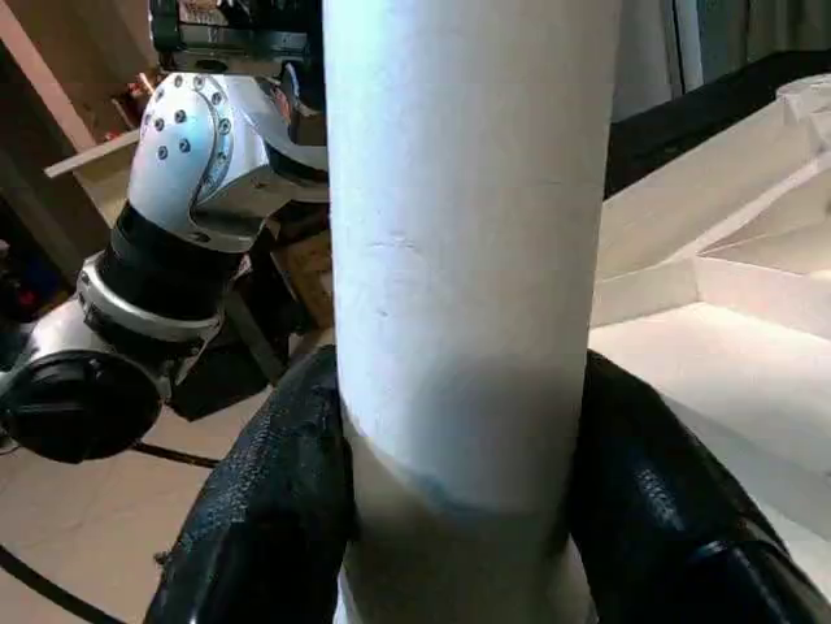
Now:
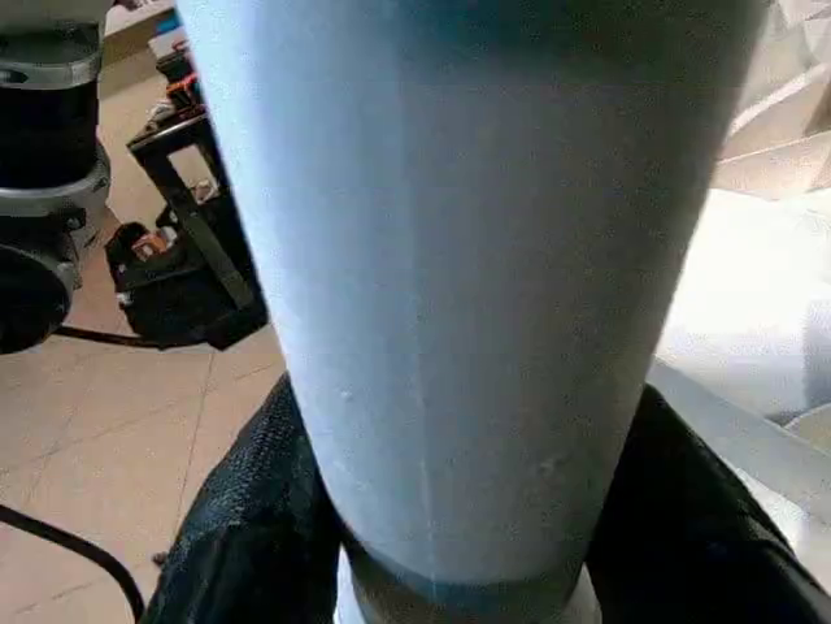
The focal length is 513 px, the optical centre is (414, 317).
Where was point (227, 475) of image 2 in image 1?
on the gripper
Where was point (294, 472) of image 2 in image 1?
on the gripper
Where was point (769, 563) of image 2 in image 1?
on the gripper
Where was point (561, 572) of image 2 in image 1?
on the gripper
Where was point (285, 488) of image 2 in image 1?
on the gripper
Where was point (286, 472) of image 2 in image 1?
on the gripper
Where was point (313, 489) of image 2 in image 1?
on the gripper
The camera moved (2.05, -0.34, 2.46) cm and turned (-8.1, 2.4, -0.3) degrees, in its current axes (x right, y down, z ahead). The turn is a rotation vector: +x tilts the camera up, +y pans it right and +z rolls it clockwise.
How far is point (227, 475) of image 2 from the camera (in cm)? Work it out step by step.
Same point in image 1: it moves with the camera, so can't triangulate
Depth by eye ≈ 7.2 cm
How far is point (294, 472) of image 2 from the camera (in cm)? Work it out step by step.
Same point in image 1: it moves with the camera, so can't triangulate
Depth by eye ≈ 7.3 cm
